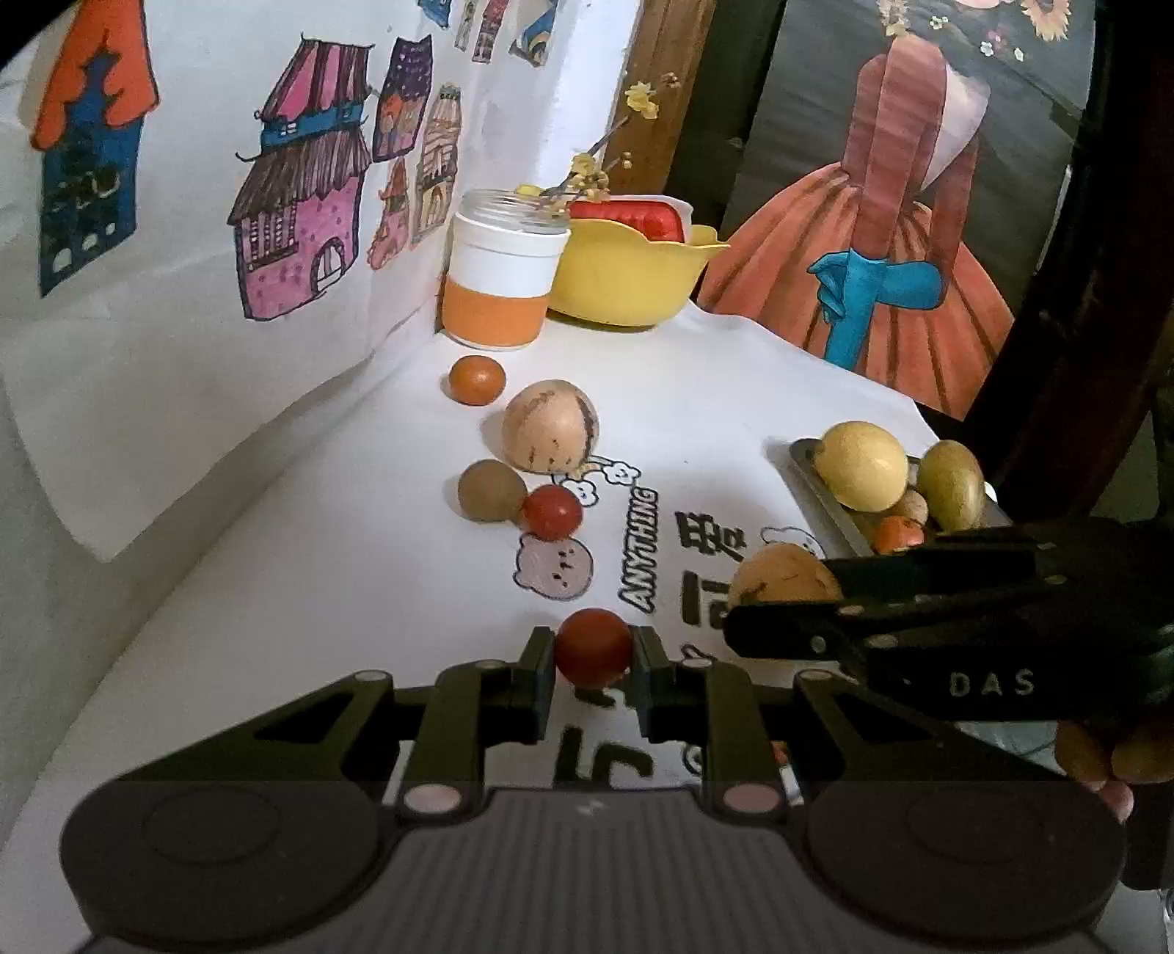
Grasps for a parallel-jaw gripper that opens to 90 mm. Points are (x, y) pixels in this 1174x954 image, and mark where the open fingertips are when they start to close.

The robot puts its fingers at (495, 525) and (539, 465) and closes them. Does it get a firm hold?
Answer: No

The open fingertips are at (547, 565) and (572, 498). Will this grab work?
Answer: Yes

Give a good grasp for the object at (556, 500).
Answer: [[497, 552], [531, 481]]

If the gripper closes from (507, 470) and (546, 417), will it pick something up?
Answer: Yes

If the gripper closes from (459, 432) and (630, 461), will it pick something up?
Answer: Yes

